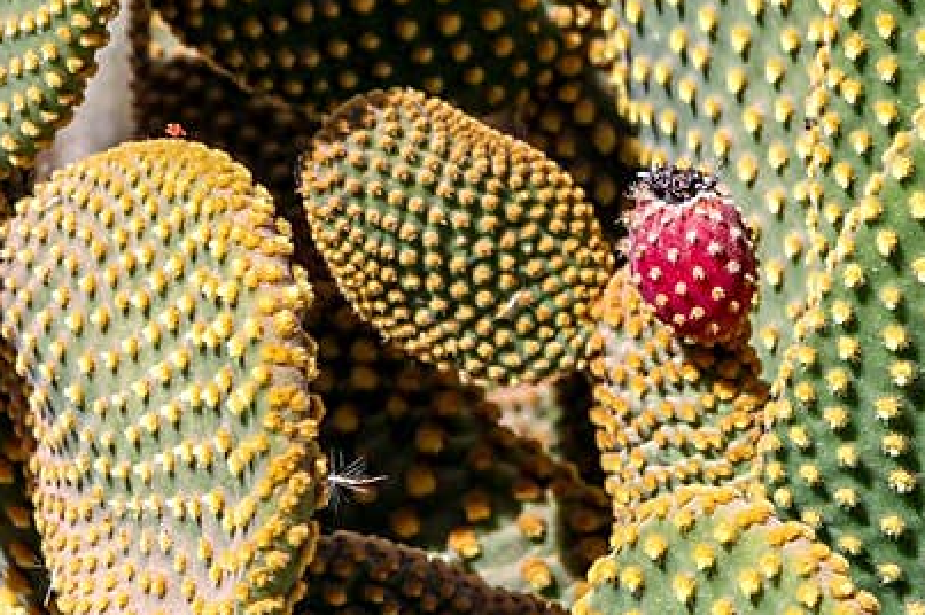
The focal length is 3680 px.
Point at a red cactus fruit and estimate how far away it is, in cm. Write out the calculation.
Location: (692, 253)
Opposite edges: (657, 166), (726, 343)
Size in pixels = √((726 − 657)² + (343 − 166)²) = 190 px
Real size ≈ 3.3 cm
Distance = focal length × real size / size in pixels = 3680 × 3.3 / 190 = 63.9 cm
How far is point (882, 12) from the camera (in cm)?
60.9
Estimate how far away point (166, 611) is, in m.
0.59
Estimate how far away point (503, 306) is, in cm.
64.8
